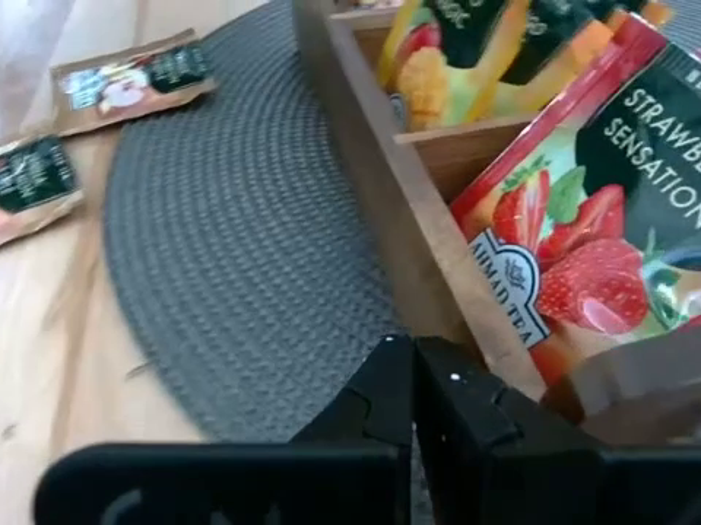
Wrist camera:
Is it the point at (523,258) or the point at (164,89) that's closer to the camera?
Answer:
the point at (523,258)
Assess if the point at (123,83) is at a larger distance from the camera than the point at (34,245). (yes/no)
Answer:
yes
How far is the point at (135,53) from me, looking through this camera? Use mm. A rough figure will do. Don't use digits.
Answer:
two hundred fifty millimetres
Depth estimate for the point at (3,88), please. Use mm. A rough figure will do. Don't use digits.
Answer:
two hundred forty-three millimetres
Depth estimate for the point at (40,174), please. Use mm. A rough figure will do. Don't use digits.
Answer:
one hundred ninety millimetres
